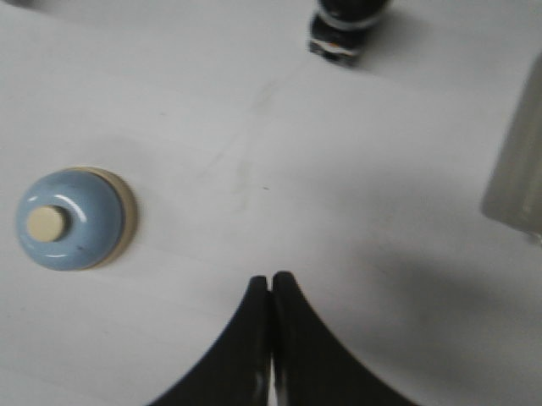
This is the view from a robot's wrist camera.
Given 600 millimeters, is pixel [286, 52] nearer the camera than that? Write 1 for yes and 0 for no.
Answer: 1
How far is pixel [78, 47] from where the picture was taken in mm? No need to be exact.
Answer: 242 millimeters.
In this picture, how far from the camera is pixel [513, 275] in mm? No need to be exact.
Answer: 229 millimeters.
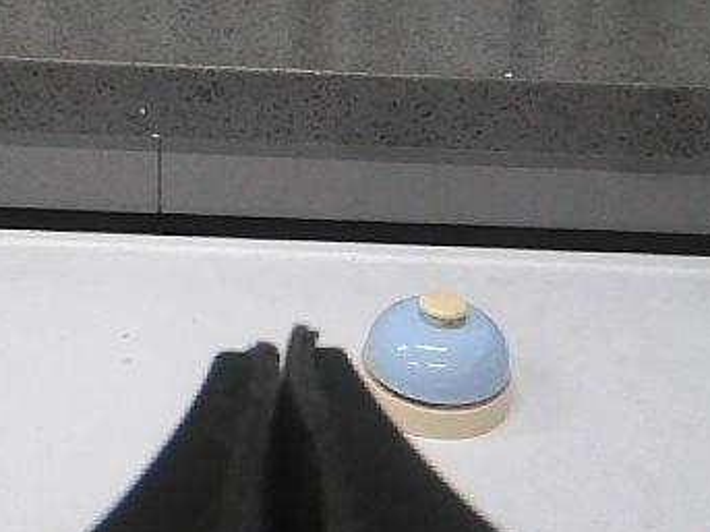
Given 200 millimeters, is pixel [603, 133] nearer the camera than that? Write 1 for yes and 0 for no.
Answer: 0
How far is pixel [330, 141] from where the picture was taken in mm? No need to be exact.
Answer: 504 millimeters.
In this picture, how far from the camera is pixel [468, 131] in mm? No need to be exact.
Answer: 508 millimeters.
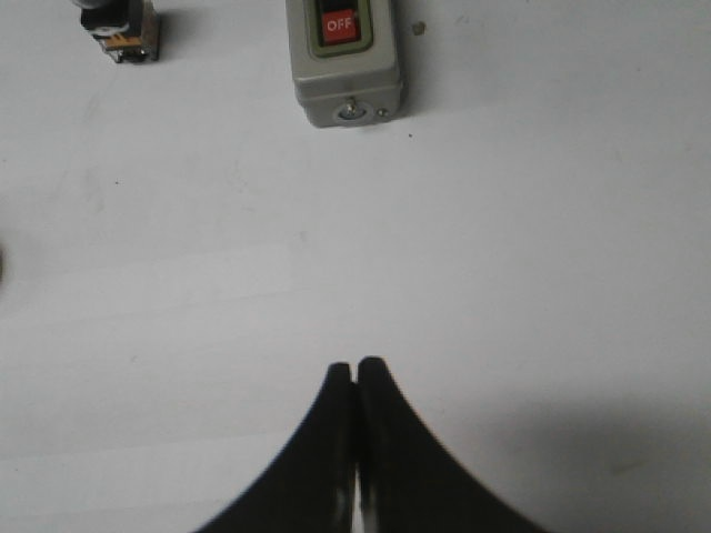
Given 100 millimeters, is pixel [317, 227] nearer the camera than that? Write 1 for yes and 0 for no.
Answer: 0
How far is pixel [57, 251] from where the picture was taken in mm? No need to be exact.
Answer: 315 millimeters.
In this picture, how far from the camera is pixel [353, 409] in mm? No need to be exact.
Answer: 93 millimeters.
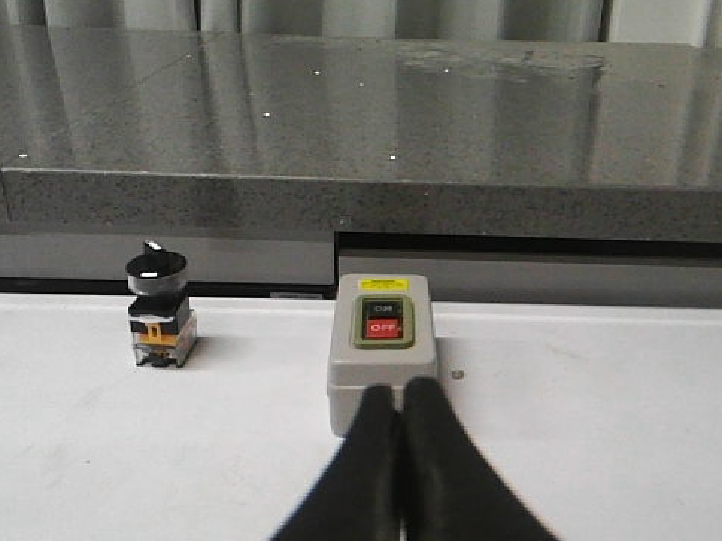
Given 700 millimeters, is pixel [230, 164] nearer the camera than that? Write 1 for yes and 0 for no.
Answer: 1
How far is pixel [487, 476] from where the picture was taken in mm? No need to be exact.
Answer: 85 millimeters.
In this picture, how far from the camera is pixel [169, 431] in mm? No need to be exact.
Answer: 404 millimeters.
